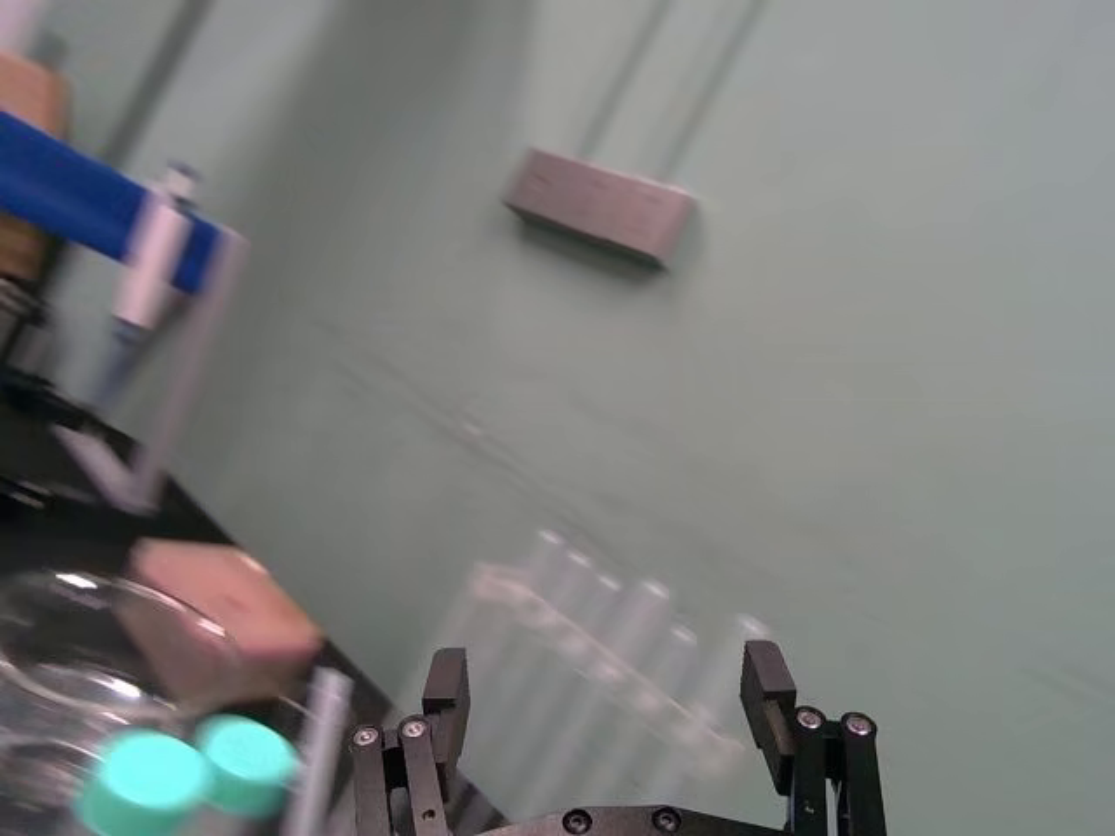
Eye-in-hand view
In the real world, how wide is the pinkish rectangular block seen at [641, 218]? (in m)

0.092

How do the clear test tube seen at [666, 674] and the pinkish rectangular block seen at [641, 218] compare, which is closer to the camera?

clear test tube

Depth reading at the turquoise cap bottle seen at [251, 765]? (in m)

0.238

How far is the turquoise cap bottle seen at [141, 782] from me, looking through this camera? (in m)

0.206

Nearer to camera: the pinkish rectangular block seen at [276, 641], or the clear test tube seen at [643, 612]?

clear test tube

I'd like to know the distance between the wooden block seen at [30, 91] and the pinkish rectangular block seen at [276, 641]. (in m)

1.661

